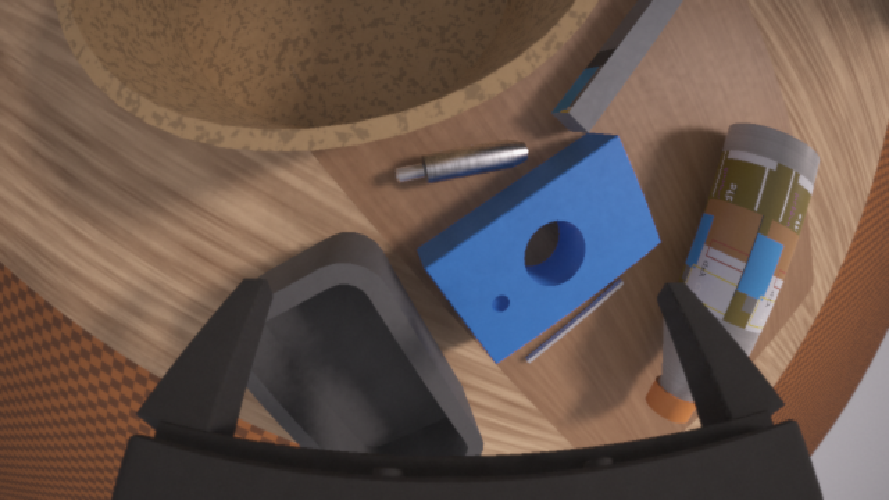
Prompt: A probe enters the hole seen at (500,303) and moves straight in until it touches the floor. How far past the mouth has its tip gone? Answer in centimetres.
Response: 0.4

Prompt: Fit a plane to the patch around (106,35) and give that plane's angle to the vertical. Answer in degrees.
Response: 0

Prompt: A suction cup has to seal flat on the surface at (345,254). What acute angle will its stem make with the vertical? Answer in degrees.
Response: 90

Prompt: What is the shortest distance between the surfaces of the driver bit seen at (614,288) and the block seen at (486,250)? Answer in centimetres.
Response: 1.9

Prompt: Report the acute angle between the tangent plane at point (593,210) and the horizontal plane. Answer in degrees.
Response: 0

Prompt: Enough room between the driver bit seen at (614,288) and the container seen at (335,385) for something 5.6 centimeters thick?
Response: No.

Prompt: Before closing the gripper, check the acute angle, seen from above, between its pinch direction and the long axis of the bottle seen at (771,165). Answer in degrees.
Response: 74

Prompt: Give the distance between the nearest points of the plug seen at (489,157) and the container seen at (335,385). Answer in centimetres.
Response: 2.5

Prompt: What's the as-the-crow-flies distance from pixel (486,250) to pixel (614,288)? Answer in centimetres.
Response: 8.2

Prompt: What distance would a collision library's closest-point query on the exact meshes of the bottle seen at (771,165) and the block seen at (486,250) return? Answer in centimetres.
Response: 3.1

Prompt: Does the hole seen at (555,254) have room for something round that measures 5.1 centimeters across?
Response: No.

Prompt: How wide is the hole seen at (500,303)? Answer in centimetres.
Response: 0.7

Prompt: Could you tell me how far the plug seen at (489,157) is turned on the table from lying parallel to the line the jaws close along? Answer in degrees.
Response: 11

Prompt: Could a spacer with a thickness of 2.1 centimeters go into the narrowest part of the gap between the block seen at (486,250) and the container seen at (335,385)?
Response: No.

